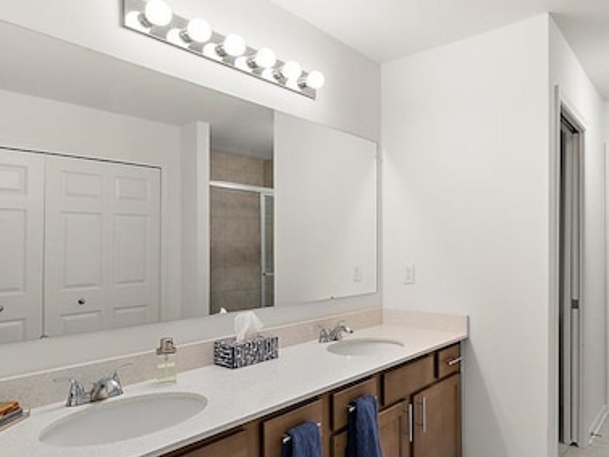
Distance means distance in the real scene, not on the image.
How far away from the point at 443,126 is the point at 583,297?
4.73ft

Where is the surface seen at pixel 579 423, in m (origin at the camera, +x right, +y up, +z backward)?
(1.72, -1.23, -2.66)

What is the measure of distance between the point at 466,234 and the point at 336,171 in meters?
0.76

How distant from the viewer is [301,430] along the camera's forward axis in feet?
4.72

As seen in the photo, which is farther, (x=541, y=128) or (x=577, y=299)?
(x=577, y=299)

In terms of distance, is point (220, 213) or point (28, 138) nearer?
point (28, 138)

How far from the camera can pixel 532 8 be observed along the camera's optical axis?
2.07 meters

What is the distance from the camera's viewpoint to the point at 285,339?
220 cm

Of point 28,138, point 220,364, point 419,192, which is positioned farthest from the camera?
point 419,192

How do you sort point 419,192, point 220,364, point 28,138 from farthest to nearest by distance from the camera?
point 419,192 > point 220,364 > point 28,138

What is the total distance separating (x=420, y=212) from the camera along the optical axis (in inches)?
100

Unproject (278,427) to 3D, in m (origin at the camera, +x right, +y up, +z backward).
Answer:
(-0.07, -0.60, -1.41)

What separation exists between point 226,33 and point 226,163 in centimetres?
53

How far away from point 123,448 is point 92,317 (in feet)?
2.01

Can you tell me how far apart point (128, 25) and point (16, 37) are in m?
0.34

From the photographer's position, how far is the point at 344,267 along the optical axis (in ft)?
8.30

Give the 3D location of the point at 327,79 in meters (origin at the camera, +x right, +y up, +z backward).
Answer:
(0.13, 0.76, -2.47)

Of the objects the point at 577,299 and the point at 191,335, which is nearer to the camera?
the point at 191,335

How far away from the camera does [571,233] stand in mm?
2772

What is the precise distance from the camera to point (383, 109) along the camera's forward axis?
2761 millimetres

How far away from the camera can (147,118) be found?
1.82 metres

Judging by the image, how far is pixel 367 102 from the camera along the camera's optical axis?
106 inches

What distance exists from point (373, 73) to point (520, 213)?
120 cm
